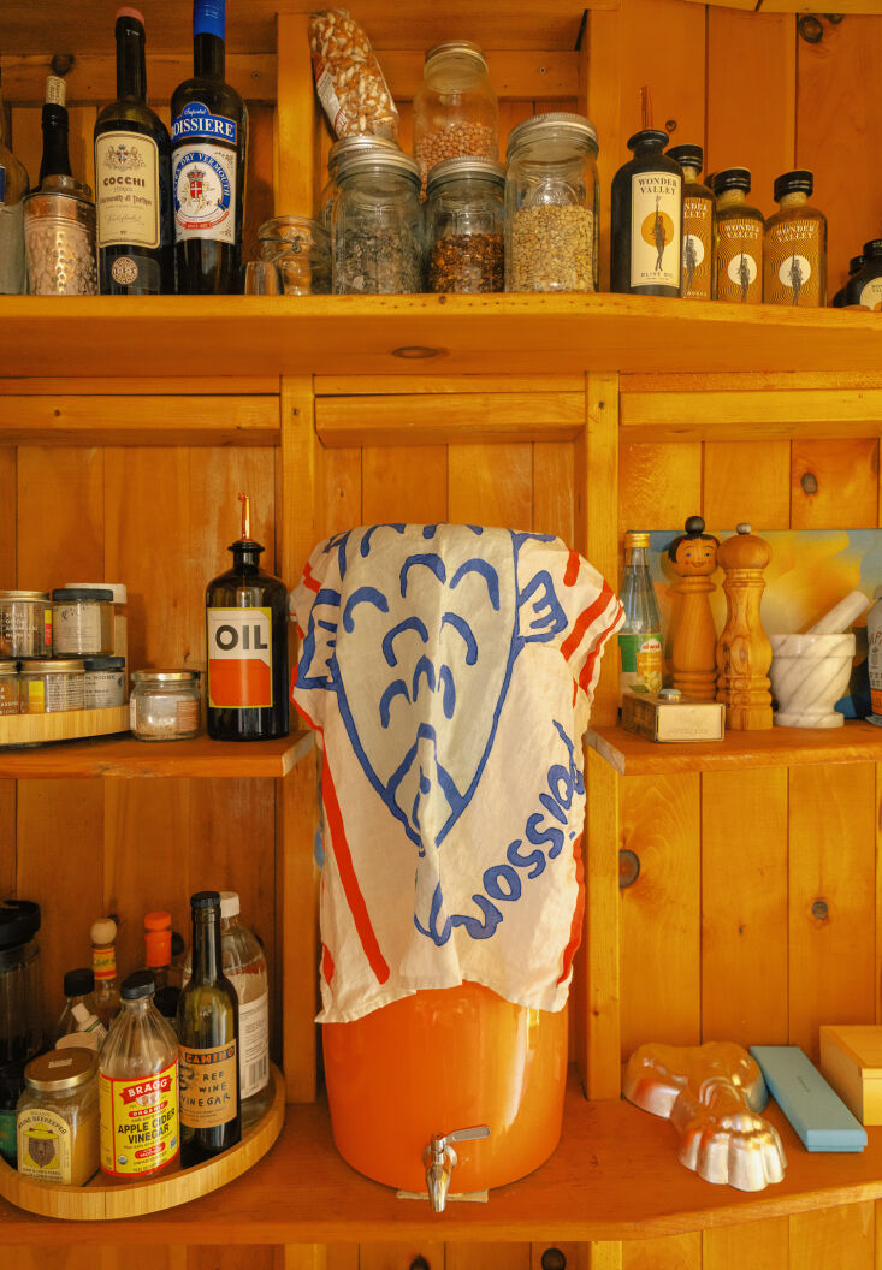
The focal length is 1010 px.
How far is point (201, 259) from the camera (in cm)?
98.7
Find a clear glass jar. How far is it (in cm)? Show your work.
Position in the image: (551, 205)
Opposite edges: (550, 290), (555, 114)
Span in pixels = sqrt((555 - 550)**2 + (290 - 114)**2) = 176 px
Actual span ~ 17.2 cm
Distance from the camera = focal length * actual span / span in pixels = 1010 * 17.2 / 176 = 98.7 cm
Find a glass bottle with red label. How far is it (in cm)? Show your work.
Position in the image: (246, 647)
Opposite edges: (246, 494), (248, 739)
Span in pixels = sqrt((248 - 246)**2 + (739 - 494)**2) = 245 px
Actual span ~ 25.4 cm
Distance from the camera = focal length * actual span / span in pixels = 1010 * 25.4 / 245 = 104.7 cm
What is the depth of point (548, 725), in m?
0.937
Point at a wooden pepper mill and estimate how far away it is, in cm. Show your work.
Position in the image: (745, 634)
Opposite edges: (743, 524), (745, 730)
Span in pixels = sqrt((745 - 743)**2 + (730 - 524)**2) = 206 px
Actual span ~ 23.0 cm
Distance from the camera = focal length * actual span / span in pixels = 1010 * 23.0 / 206 = 112.8 cm
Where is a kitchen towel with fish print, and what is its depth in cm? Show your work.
Position in the image: (448, 757)
Opposite edges: (448, 985), (451, 524)
Span in pixels = sqrt((451 - 448)**2 + (985 - 524)**2) = 461 px
Actual span ~ 43.2 cm
Distance from the camera = focal length * actual span / span in pixels = 1010 * 43.2 / 461 = 94.6 cm
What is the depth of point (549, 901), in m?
0.930
